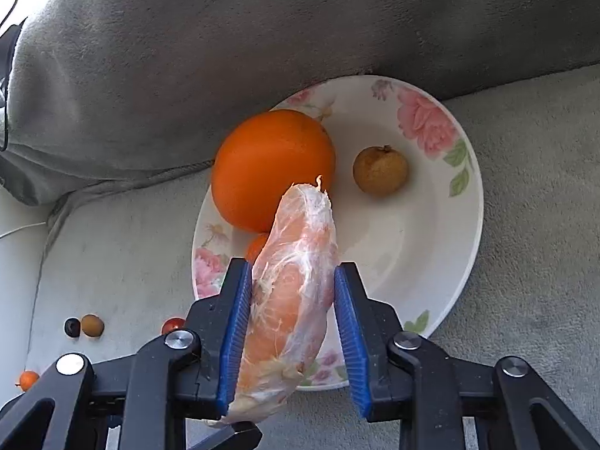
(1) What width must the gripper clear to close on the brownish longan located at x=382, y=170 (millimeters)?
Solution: Probably around 31 millimeters.
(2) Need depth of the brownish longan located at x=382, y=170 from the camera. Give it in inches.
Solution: Looks like 7.1 inches.
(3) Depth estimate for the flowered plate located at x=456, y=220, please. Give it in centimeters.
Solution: 14.7 centimeters, roughly.
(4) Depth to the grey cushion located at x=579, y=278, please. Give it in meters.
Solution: Estimated at 0.119 meters.
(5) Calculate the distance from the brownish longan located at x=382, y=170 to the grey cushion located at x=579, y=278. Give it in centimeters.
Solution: About 11.4 centimeters, straight-line.
